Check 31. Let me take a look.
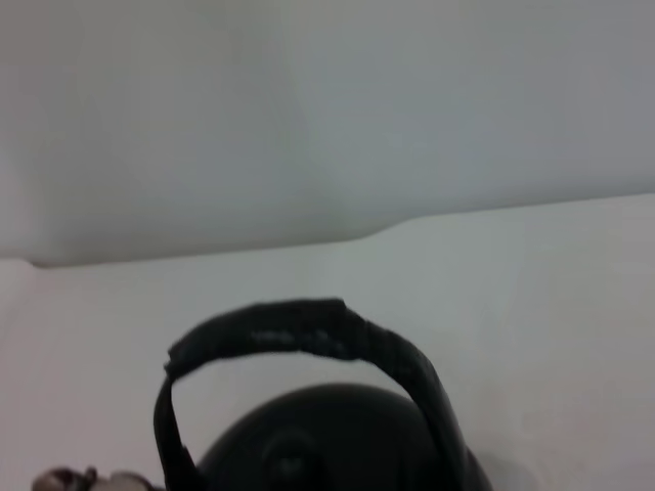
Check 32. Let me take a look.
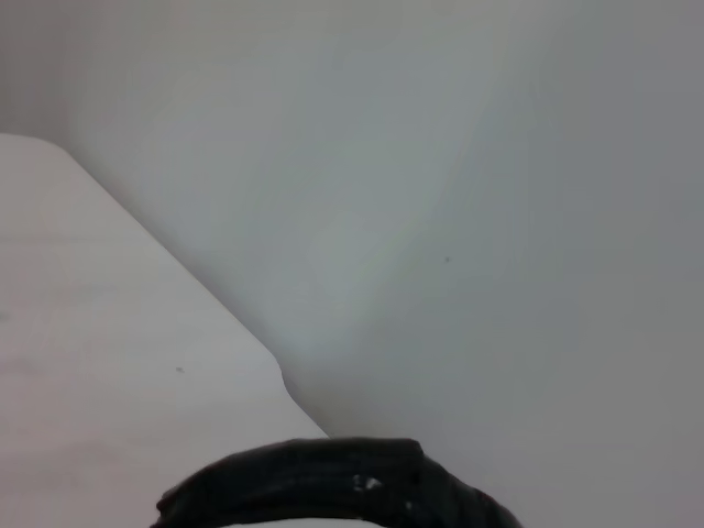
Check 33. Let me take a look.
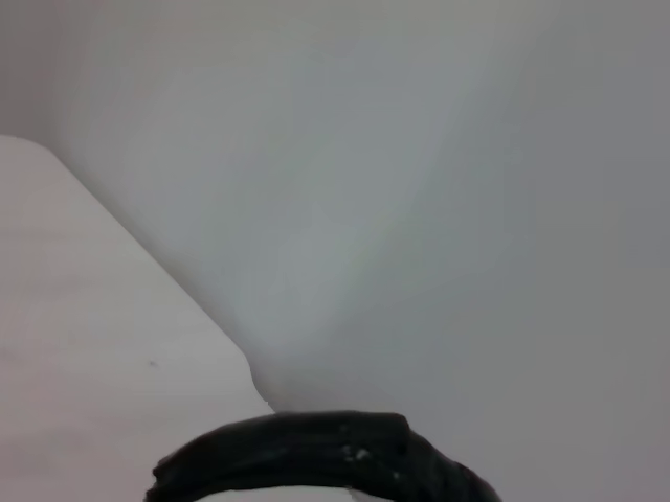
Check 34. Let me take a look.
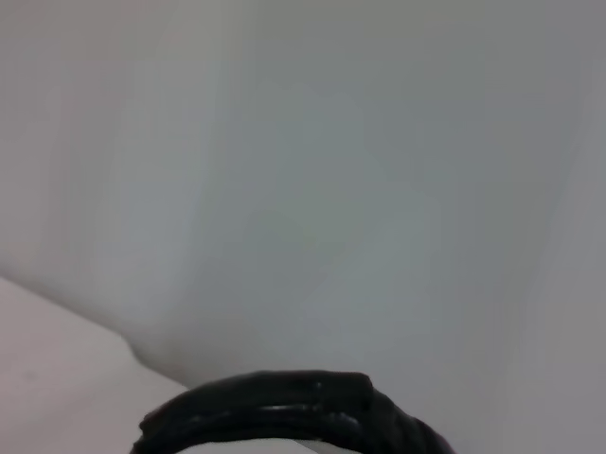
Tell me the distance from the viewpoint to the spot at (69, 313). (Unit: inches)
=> About 22.0 inches
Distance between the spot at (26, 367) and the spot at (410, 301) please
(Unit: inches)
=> About 12.2 inches
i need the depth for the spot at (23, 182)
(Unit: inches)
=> About 22.5 inches
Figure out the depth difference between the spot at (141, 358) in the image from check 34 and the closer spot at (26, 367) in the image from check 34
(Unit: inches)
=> About 3.2 inches
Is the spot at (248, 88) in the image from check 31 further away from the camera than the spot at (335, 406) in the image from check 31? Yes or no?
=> Yes
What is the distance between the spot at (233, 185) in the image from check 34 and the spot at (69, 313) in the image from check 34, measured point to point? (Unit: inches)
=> About 9.0 inches
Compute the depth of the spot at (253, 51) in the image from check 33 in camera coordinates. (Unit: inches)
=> About 21.7 inches
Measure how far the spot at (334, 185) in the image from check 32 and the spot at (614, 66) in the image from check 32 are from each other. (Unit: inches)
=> About 8.6 inches
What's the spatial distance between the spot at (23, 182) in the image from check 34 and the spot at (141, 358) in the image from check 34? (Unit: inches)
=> About 8.3 inches
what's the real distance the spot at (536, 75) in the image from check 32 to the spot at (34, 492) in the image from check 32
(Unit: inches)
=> About 14.3 inches
